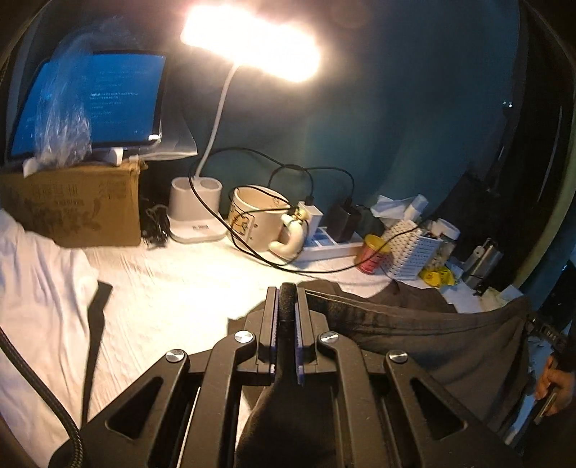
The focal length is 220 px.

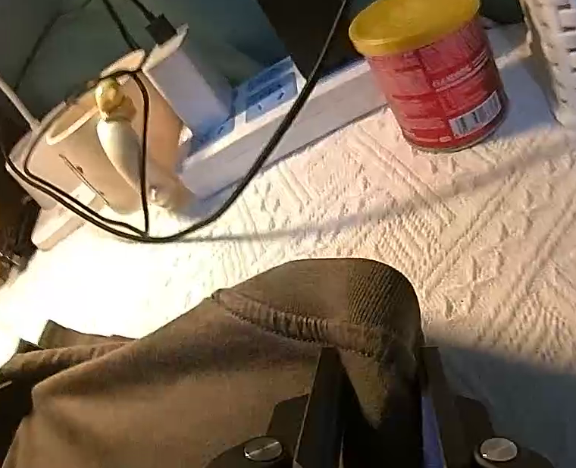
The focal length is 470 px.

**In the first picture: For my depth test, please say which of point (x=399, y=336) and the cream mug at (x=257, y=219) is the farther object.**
the cream mug at (x=257, y=219)

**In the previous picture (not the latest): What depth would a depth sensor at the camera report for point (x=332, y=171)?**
around 372mm

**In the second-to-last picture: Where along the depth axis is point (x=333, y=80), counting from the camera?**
around 265mm

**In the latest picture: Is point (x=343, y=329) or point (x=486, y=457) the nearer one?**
point (x=486, y=457)

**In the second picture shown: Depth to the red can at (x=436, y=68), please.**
around 167mm

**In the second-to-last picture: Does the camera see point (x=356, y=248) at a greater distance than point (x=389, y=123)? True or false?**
true

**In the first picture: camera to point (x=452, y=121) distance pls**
around 284mm

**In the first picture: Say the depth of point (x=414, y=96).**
around 272mm

